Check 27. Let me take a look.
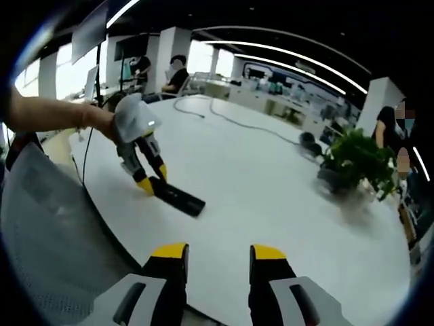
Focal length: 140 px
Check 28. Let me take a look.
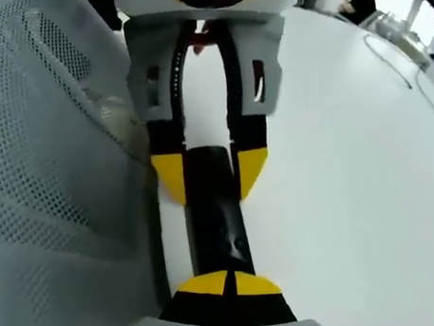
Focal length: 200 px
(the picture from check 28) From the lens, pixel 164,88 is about 10.8 cm away.
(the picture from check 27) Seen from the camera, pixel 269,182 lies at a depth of 39.0 cm.
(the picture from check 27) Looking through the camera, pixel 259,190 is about 35.7 cm away.
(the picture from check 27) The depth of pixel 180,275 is 6.7 cm.
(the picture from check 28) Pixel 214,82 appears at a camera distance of 24.5 cm.
